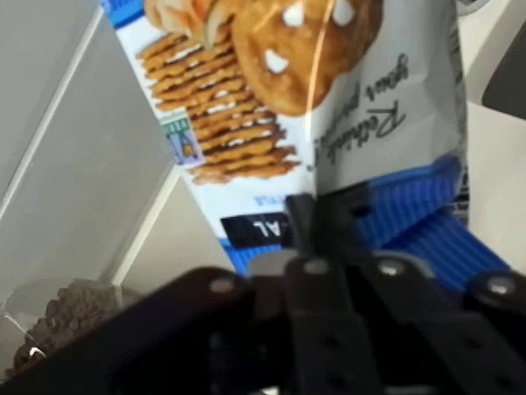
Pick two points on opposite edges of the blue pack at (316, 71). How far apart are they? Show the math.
Physical size ≈ 7.3 cm
Edges: (149, 99), (458, 49)
Size in the image = sqrt((458 - 149)^2 + (99 - 49)^2) = 313 px
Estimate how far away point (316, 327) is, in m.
0.100
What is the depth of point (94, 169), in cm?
49.6
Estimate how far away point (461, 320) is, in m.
0.103
